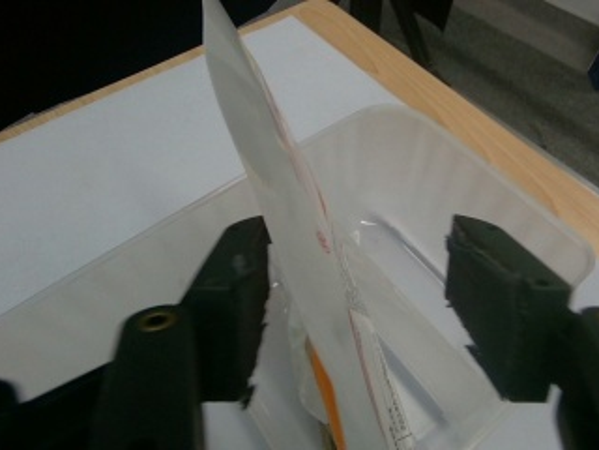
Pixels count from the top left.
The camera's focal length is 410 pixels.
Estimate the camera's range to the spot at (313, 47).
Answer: 0.390m from the camera.
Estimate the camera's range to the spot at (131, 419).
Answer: 0.051m from the camera.
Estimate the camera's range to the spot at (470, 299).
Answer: 0.085m from the camera.
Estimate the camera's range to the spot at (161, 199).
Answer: 0.301m from the camera.
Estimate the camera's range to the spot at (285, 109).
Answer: 0.346m from the camera.
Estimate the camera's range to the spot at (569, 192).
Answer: 0.302m from the camera.
